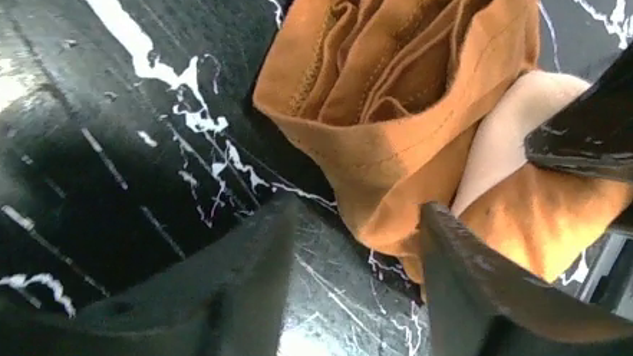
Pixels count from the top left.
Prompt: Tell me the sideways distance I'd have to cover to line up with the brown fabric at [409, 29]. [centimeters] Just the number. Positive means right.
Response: 1.6

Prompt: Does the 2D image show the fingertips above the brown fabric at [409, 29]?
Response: no

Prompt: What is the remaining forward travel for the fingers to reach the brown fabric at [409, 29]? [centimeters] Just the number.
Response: 4.5

